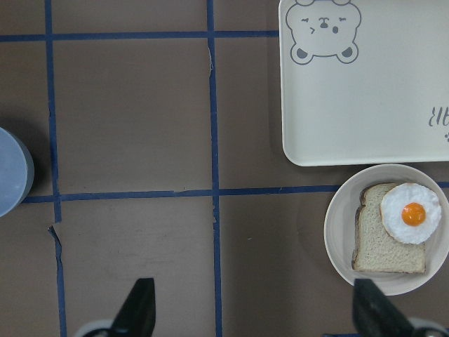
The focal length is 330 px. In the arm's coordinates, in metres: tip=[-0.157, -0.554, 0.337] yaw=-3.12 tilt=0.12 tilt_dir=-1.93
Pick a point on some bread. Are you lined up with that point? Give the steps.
Bread: pixel (377, 253)
Where the gripper would land: (226, 207)
Offset right in the image ≈ 0.226 m
Offset up in the image ≈ -0.073 m
Image right, in the arm's axes = (cos(yaw), sin(yaw)) = (cos(-3.12), sin(-3.12)) = (-1.000, -0.022)
Image up, in the arm's axes = (-sin(yaw), cos(yaw)) = (0.022, -1.000)
Move = offset right × image right + offset up × image up = 0.226 × (-1.000, -0.022) + (-0.073) × (0.022, -1.000) = (-0.228, 0.068) m
Goal = tip + move = (-0.157, -0.554) + (-0.228, 0.068) = (-0.385, -0.486) m
Length of the move = √((-0.228)² + 0.068²) = 0.238 m
Lined up (within 0.02 m)? 0.238 ≥ 0.02, so no
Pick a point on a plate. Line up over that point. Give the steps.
Plate: pixel (340, 215)
Where the gripper would land: (226, 207)
Offset right in the image ≈ 0.176 m
Offset up in the image ≈ -0.017 m
Image right, in the arm's axes = (cos(yaw), sin(yaw)) = (cos(-3.12), sin(-3.12)) = (-1.000, -0.022)
Image up, in the arm's axes = (-sin(yaw), cos(yaw)) = (0.022, -1.000)
Move = offset right × image right + offset up × image up = 0.176 × (-1.000, -0.022) + (-0.017) × (0.022, -1.000) = (-0.176, 0.013) m
Goal = tip + move = (-0.157, -0.554) + (-0.176, 0.013) = (-0.333, -0.541) m
Length of the move = √((-0.176)² + 0.013²) = 0.176 m
Already lined up (within 0.02 m)? 0.176 ≥ 0.02, so no
